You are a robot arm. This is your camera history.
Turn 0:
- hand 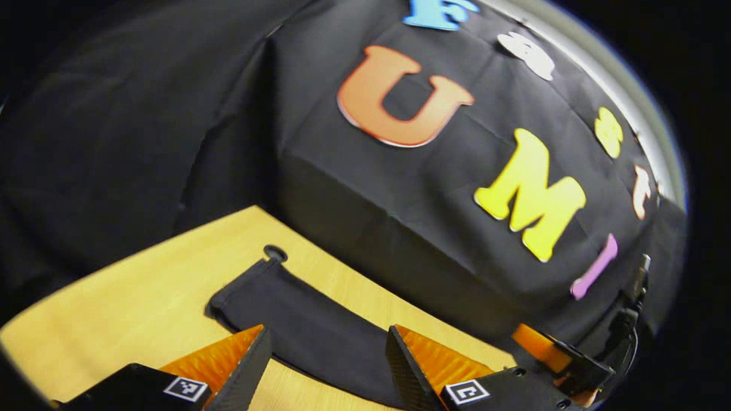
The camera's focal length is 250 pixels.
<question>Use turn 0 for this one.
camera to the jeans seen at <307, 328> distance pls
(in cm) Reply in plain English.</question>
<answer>I'd estimate 28.8 cm.</answer>
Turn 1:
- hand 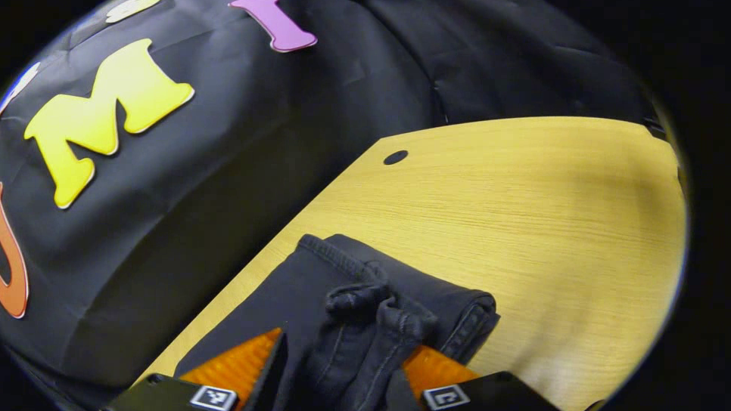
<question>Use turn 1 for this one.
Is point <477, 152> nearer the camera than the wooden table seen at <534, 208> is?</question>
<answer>no</answer>
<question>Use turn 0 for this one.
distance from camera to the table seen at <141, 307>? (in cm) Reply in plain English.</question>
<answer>Depth: 15.0 cm.</answer>
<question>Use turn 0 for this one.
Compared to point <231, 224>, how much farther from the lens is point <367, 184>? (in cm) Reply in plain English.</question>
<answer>12.3 cm behind.</answer>
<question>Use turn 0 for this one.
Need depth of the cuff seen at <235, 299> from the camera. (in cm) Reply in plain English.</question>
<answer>The camera is 25.3 cm from the cuff seen at <235, 299>.</answer>
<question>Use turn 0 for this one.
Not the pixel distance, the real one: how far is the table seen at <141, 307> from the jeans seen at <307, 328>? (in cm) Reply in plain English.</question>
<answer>Approximately 22.4 cm.</answer>
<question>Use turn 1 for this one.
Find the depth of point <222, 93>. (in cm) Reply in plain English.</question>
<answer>Maybe 36.1 cm.</answer>
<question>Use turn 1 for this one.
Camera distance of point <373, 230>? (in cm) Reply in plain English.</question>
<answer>Depth: 29.7 cm.</answer>
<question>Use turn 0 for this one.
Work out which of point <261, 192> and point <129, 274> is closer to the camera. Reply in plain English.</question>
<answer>The closer one is point <129, 274>.</answer>
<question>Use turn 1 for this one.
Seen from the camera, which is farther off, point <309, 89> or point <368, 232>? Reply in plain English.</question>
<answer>Point <309, 89> sits farther back.</answer>
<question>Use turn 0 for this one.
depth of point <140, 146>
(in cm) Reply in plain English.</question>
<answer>Somewhere near 37.0 cm.</answer>
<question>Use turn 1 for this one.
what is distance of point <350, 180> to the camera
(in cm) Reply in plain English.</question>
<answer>Roughly 48.6 cm.</answer>
